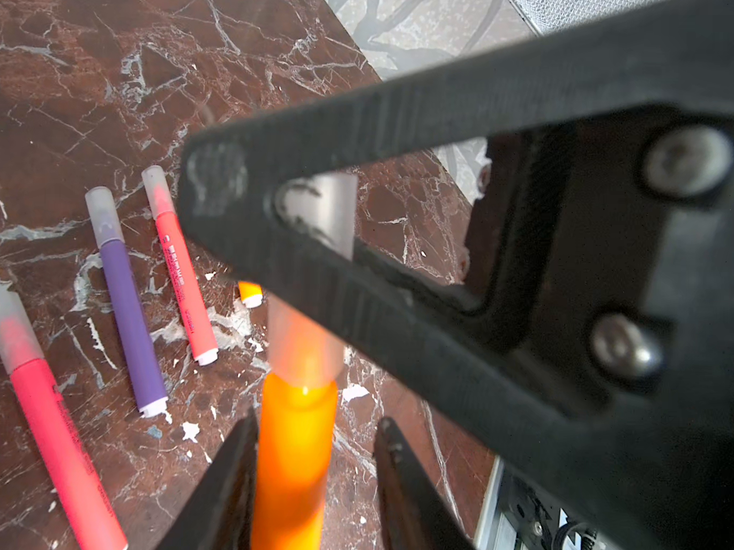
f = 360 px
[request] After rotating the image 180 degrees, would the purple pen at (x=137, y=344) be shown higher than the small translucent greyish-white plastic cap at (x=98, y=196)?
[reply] Yes.
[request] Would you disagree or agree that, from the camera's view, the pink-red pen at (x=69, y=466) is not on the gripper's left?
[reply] Disagree.
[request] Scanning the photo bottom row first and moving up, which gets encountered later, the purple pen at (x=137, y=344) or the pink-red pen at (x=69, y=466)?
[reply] The purple pen.
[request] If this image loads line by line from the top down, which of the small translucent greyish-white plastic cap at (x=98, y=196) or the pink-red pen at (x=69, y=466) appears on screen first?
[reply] The small translucent greyish-white plastic cap.
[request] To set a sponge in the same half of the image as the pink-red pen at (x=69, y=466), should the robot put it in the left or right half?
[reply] Left.
